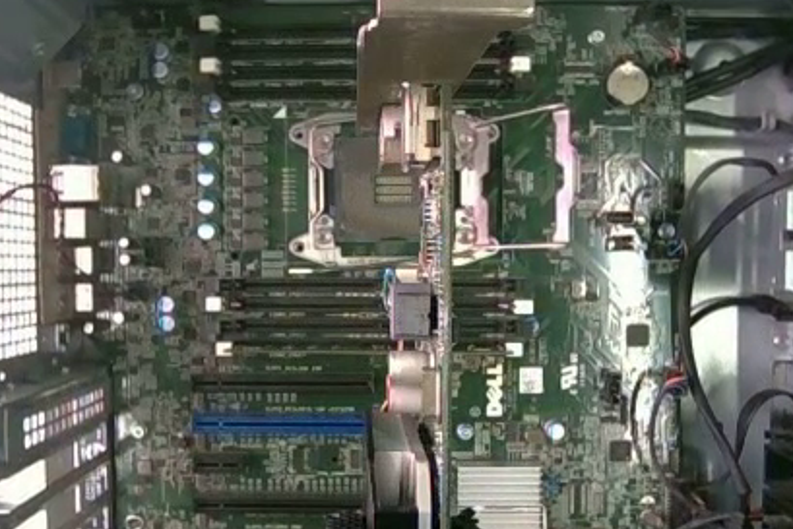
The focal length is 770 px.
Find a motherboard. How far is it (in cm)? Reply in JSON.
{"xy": [258, 305], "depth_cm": 37.9}
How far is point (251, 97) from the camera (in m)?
0.376
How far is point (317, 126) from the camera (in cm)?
37.6
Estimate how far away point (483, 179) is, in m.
0.366
